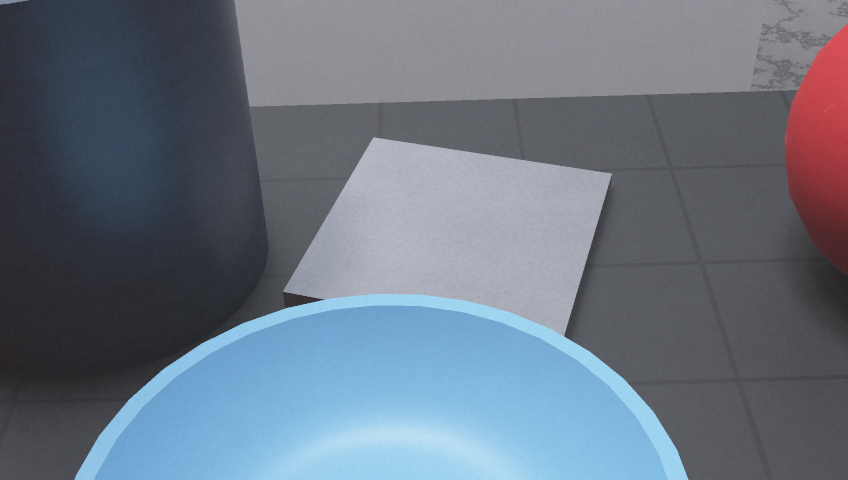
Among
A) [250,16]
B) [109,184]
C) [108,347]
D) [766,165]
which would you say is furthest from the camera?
[250,16]

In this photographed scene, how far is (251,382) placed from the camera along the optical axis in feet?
0.650

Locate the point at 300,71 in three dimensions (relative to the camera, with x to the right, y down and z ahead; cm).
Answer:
(-6.8, -9.3, 63.8)

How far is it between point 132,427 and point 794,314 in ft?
0.423

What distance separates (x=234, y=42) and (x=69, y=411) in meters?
0.075

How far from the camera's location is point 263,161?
10.76 inches

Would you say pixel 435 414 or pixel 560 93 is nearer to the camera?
pixel 435 414

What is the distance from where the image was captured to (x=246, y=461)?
0.194 m

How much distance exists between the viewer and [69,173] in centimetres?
19.1

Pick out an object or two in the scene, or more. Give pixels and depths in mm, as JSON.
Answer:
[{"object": "tile", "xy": [457, 232], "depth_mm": 245}]

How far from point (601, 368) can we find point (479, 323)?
2.3 centimetres

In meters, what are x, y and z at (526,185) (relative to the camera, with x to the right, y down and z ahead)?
(0.023, -0.012, 0.257)

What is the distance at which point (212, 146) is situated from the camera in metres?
0.208

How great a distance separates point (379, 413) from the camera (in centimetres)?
20.2

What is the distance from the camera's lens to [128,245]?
0.669 feet

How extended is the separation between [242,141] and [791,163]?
0.345ft

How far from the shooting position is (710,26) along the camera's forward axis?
2.050 feet

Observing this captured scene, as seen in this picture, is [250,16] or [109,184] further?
[250,16]
